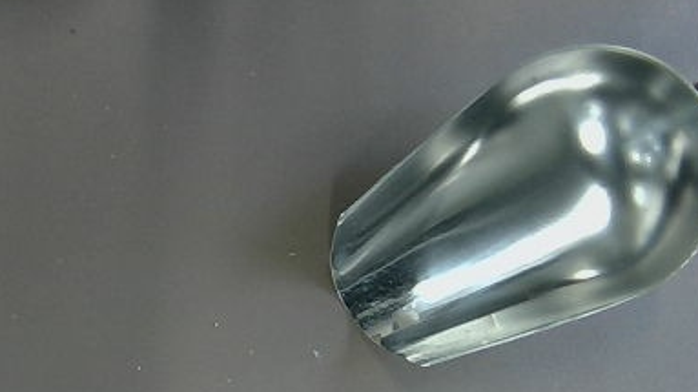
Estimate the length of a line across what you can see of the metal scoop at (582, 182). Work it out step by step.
Real span ≈ 9.8 cm
Opposite edges: (539, 59), (624, 302)
Span in pixels = sqrt((624 - 539)^2 + (302 - 59)^2) = 257 px
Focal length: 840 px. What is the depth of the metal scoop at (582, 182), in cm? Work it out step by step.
Depth = focal length * real span / span in pixels = 840 * 9.8 / 257 = 32.0 cm
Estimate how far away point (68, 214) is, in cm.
35.5
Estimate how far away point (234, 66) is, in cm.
35.3
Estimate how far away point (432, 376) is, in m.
0.354
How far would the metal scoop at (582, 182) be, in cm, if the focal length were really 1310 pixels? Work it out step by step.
Depth = focal length * real span / span in pixels = 1310 * 9.8 / 257 = 50.0 cm
